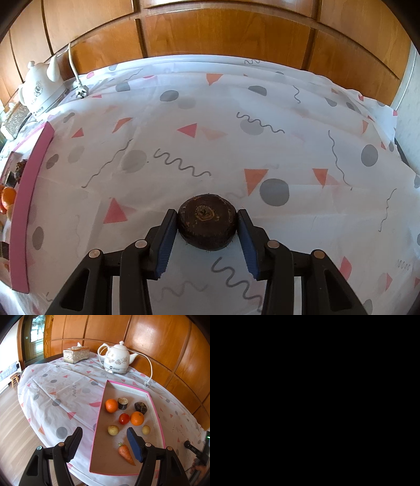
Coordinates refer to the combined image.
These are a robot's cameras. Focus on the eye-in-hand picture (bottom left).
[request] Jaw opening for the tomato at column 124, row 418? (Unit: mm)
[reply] About 28 millimeters
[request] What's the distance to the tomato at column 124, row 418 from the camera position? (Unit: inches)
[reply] About 7.8 inches
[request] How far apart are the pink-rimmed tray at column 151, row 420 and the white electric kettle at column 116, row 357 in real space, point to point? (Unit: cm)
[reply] About 33.3 centimeters
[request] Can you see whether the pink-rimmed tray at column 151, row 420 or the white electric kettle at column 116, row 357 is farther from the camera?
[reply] The white electric kettle
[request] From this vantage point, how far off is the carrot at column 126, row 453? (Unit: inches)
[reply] About 5.6 inches
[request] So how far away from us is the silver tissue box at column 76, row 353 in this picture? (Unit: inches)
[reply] About 16.0 inches
